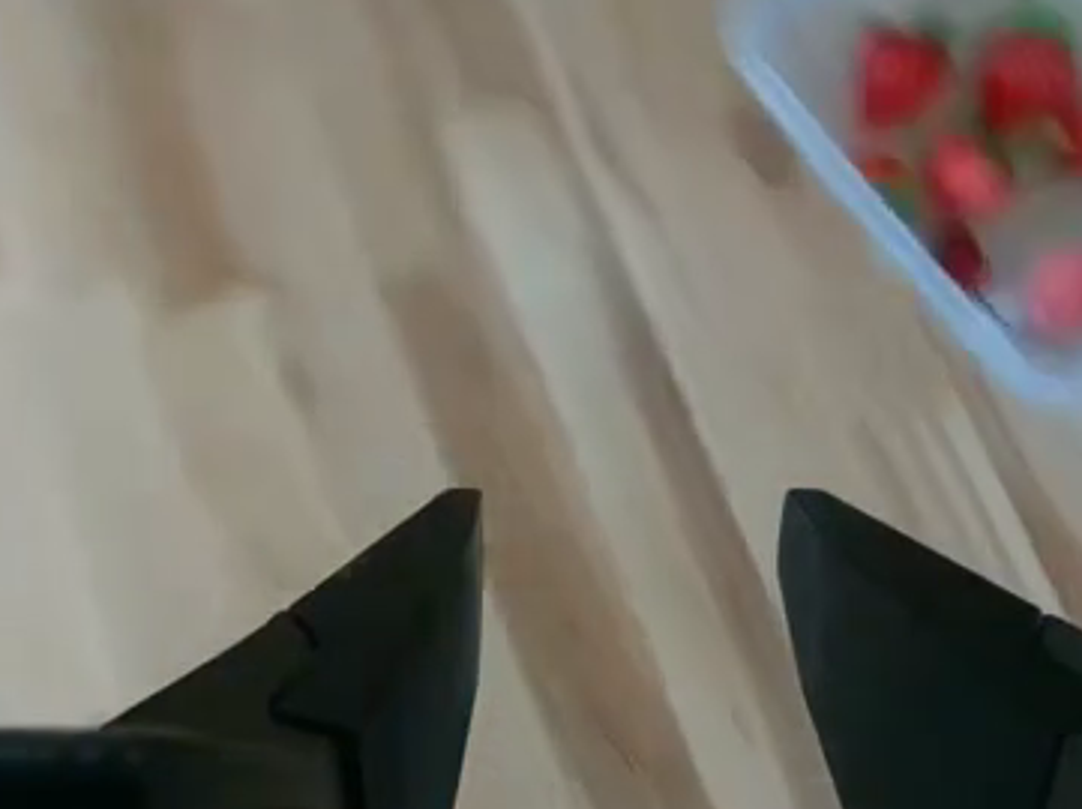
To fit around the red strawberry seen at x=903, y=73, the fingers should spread 0.032 m.
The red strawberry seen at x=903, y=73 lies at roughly 0.334 m from the camera.
